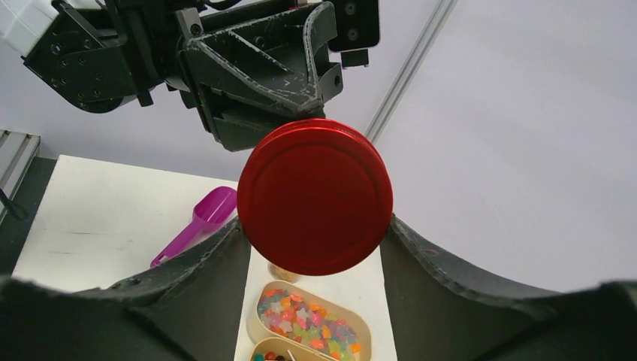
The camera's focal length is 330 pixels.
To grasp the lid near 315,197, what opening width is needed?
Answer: The width across the lid near 315,197 works out to 0.059 m.
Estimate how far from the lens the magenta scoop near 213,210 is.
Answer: The depth of the magenta scoop near 213,210 is 0.602 m.
